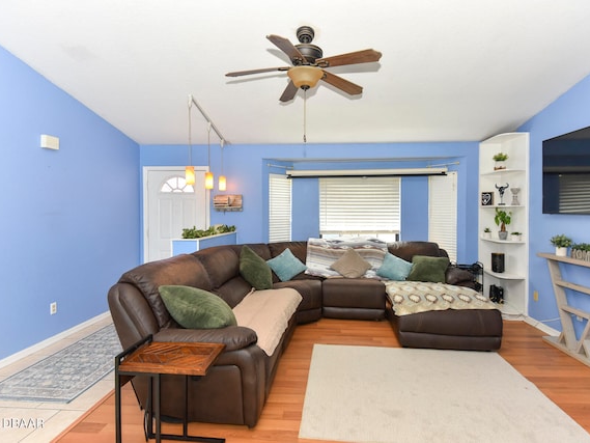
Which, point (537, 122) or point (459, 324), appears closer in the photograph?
point (459, 324)

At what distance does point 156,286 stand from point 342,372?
5.60ft

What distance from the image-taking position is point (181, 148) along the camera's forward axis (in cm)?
537

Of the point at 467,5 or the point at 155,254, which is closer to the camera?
the point at 467,5

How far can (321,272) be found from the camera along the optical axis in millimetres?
4510

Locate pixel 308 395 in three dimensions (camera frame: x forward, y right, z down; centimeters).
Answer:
(242, 10, 131)

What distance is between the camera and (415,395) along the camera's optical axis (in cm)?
242

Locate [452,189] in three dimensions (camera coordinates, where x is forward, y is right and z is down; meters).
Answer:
(5.05, 2.46, -0.50)

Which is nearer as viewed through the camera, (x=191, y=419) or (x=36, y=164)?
(x=191, y=419)

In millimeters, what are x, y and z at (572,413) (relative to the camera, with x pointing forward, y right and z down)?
(2225, 1910, 1320)

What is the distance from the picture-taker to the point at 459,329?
10.6 ft

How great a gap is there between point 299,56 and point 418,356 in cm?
284

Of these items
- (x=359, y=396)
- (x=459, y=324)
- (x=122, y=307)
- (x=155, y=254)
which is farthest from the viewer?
(x=155, y=254)

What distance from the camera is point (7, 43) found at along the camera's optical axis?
9.63 ft

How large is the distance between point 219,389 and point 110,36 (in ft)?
10.1

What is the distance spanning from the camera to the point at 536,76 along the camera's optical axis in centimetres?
328

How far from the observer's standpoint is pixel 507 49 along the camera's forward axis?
2.91m

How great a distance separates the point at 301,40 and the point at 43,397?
3.29 m

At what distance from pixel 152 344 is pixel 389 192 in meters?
4.64

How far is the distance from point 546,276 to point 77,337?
5.46 metres

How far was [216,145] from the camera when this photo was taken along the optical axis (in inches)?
208

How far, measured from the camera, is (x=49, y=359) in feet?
10.0

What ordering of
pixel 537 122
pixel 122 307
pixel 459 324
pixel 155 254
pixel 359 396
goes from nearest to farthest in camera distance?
pixel 122 307 → pixel 359 396 → pixel 459 324 → pixel 537 122 → pixel 155 254
